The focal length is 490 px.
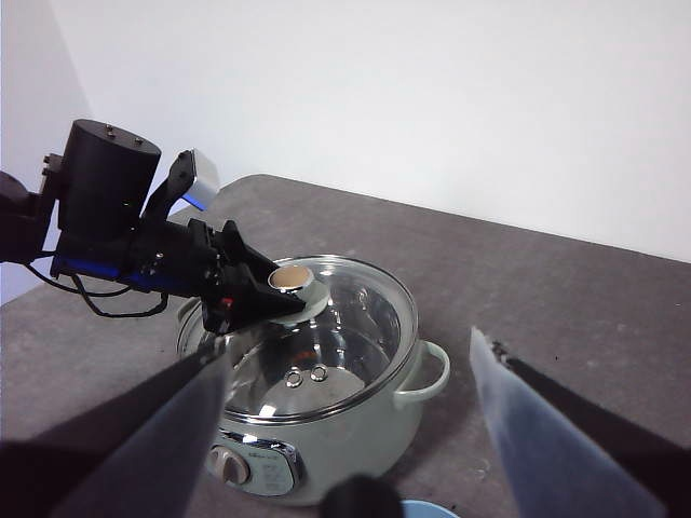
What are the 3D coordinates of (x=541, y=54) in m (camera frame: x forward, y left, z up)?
(0.690, -0.264, 0.286)

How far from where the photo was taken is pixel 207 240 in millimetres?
407

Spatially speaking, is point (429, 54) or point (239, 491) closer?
point (239, 491)

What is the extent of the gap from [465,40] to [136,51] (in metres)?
0.820

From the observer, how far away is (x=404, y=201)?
3.178 feet

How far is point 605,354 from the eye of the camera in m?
0.594

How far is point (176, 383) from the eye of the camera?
0.098m

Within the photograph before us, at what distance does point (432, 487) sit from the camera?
47.2cm

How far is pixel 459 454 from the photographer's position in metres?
0.498

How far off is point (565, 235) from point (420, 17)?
1.384 feet

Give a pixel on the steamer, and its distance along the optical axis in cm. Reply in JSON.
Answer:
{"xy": [346, 442], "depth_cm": 40.7}

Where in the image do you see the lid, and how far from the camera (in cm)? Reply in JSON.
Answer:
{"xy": [356, 325], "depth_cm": 55.5}

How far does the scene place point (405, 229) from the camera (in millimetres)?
881

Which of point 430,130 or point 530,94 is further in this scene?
point 430,130

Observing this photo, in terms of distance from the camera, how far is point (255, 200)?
40.84 inches

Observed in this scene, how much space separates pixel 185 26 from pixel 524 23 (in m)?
0.715

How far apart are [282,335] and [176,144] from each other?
0.894m

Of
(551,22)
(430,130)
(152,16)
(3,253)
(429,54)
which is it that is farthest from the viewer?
(152,16)

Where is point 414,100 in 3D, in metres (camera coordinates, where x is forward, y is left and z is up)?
(0.842, -0.103, 0.271)
